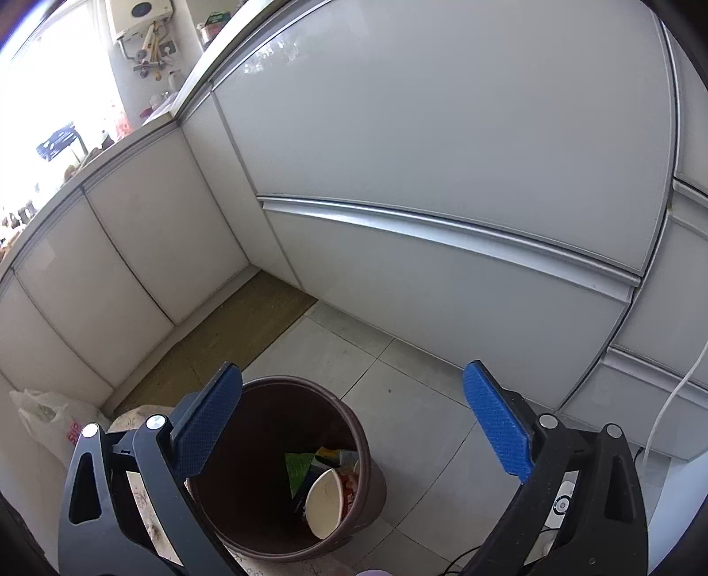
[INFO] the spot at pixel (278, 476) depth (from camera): 44.1 cm
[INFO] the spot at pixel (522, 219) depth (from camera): 23.5 cm
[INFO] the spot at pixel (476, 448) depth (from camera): 44.8 cm
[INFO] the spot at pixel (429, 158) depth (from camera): 26.6 cm
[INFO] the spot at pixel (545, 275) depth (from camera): 25.1 cm
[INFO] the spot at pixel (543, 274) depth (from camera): 25.1 cm
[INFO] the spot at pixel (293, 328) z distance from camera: 86.1 cm
